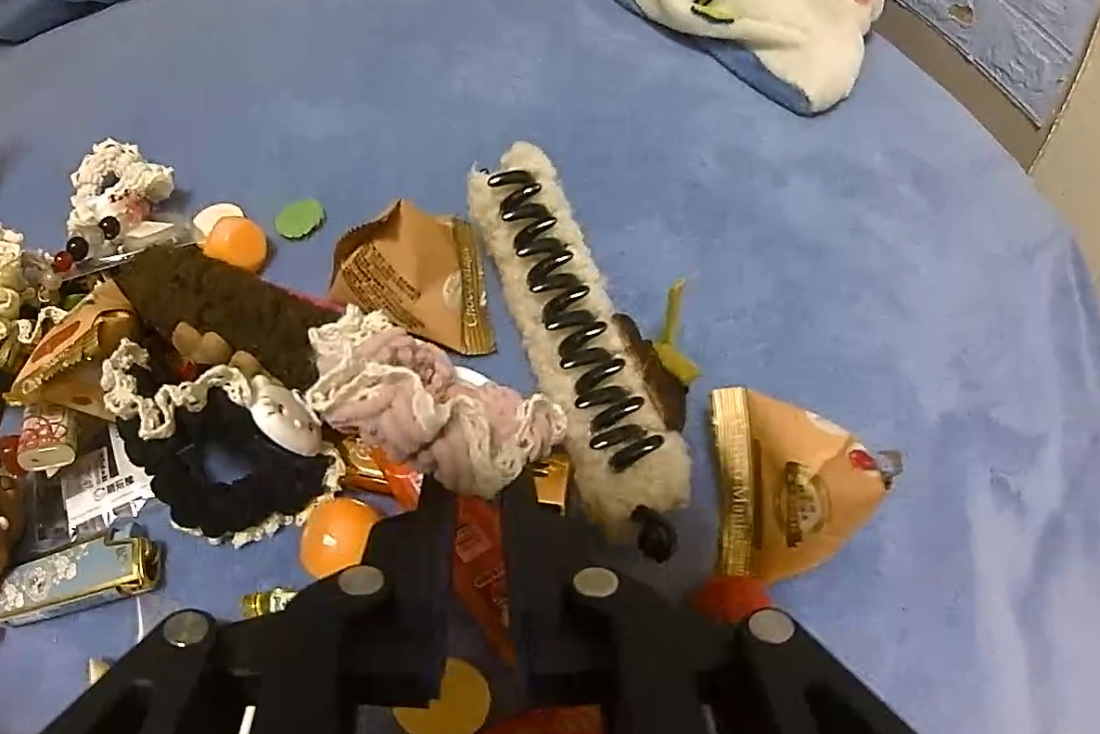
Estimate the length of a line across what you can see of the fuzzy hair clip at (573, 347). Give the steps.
Actual span ~ 2.8 cm
Endpoints: (531, 364), (622, 329)
Span in the image = sqrt((622 - 531)**2 + (364 - 329)**2) = 97 px
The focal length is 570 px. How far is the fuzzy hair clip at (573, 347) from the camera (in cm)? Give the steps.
Distance = focal length * actual span / span in the image = 570 * 2.8 / 97 = 16.5 cm
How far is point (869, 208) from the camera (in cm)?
20.9
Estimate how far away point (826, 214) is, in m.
0.209
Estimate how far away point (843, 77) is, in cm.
25.0
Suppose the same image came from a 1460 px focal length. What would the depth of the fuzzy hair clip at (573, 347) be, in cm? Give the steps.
Distance = focal length * actual span / span in the image = 1460 * 2.8 / 97 = 42.1 cm
